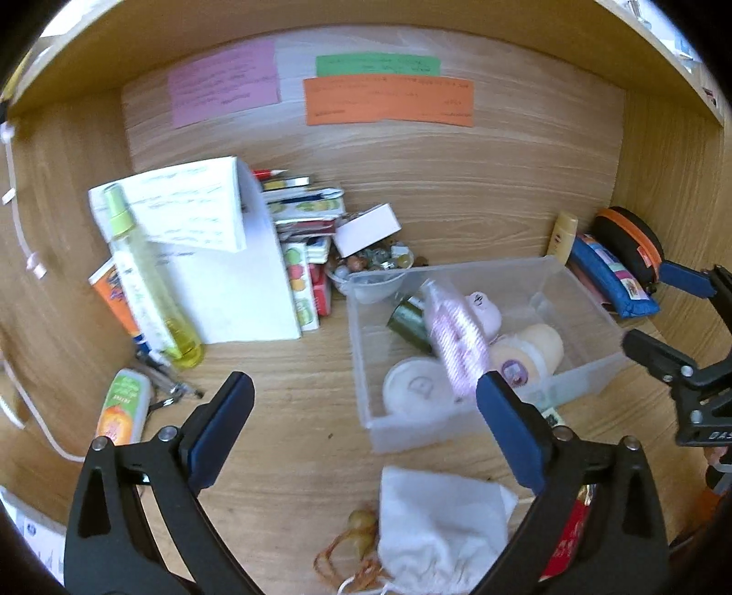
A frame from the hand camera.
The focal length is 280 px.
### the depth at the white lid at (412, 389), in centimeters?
22.3 centimeters

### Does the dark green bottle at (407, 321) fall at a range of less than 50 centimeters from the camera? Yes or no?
yes

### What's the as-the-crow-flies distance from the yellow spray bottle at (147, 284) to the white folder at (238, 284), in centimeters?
9.8 centimeters

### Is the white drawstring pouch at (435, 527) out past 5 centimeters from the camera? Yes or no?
yes

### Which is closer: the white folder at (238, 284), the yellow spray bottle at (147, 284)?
the yellow spray bottle

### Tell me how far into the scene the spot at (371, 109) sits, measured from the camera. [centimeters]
28.3 centimeters

